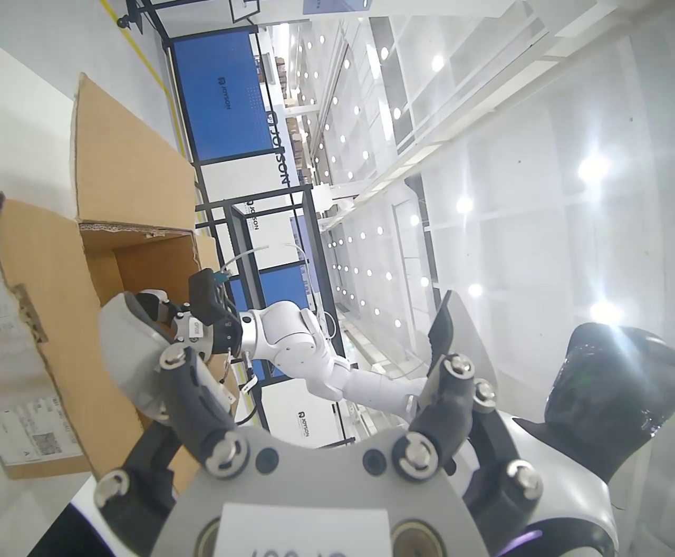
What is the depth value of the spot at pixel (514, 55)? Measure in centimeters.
roughly 302.0 centimeters

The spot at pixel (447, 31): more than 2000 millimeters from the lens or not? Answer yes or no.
yes

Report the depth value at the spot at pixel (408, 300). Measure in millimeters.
roughly 6395 millimeters

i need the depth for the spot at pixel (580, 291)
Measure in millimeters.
roughly 3537 millimeters

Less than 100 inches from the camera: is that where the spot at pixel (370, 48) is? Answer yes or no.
no

